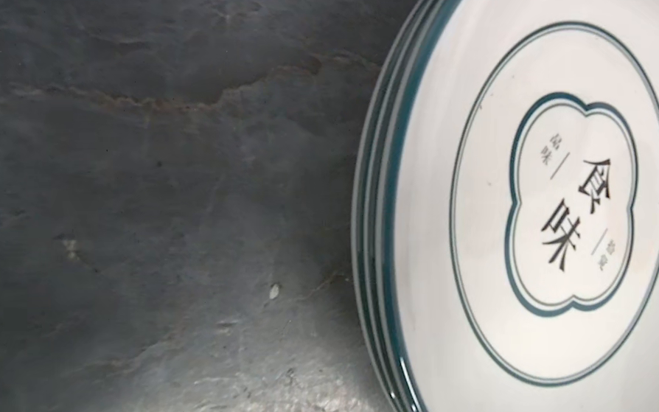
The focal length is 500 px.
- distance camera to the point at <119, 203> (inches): 5
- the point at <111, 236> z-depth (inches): 5
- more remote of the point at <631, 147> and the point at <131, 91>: point at <631, 147>
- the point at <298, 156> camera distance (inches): 6
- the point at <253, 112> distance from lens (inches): 6
